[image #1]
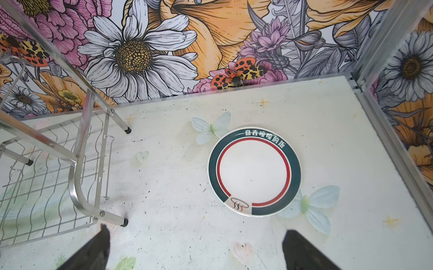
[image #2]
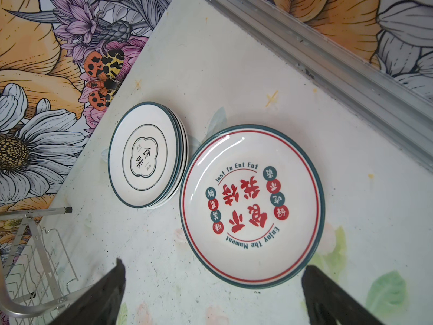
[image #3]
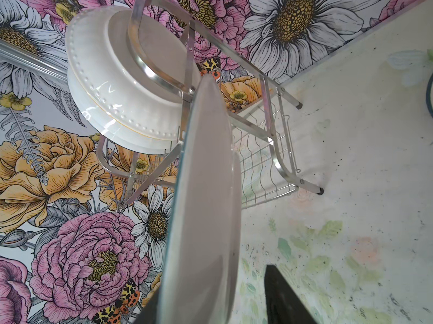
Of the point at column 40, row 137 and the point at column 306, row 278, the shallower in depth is the point at column 306, row 278.
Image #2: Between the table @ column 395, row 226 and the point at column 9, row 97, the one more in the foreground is the table @ column 395, row 226.
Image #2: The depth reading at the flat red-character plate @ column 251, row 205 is 9.8 inches.
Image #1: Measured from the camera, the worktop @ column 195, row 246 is 12.9 inches away.
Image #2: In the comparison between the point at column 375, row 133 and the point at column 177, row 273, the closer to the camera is the point at column 375, row 133.
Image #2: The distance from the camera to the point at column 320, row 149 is 8.9 inches.
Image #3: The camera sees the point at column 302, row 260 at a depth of 15.0 inches.
